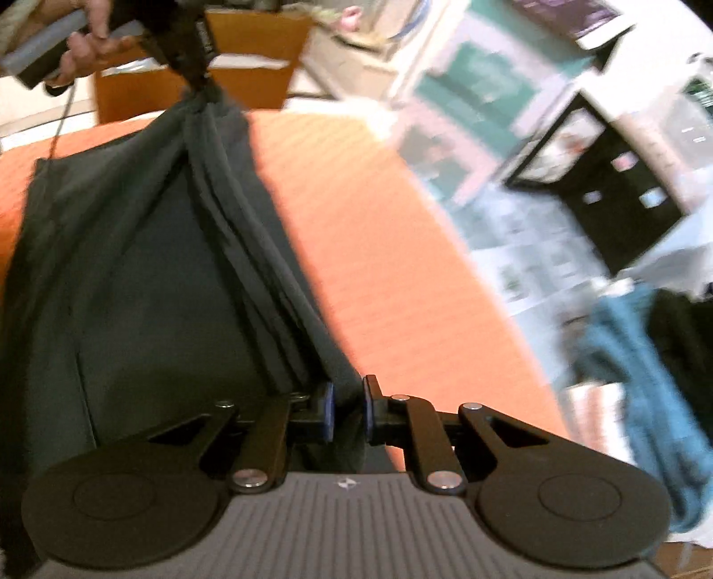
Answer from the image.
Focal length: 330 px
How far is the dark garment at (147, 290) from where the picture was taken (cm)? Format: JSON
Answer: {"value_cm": 21.3}
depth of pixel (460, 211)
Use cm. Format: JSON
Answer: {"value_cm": 45.9}
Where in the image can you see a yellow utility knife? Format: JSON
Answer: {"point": null}
